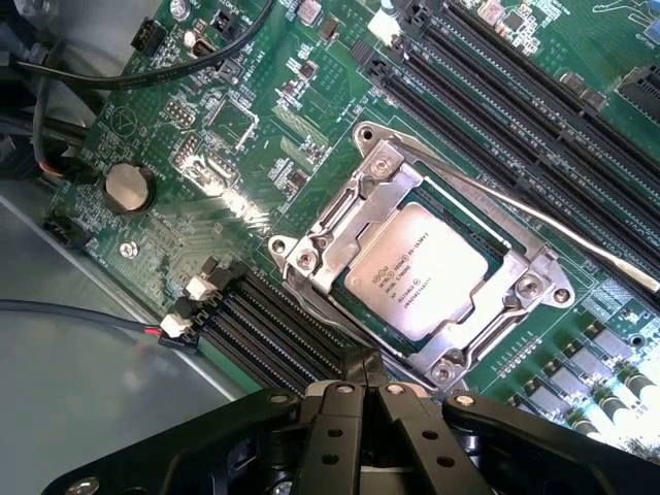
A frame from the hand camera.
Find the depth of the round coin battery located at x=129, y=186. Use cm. 16.9
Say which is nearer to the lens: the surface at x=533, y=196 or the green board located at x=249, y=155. surface at x=533, y=196
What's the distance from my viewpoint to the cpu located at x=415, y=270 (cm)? 15.1
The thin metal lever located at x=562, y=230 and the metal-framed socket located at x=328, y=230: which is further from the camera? metal-framed socket
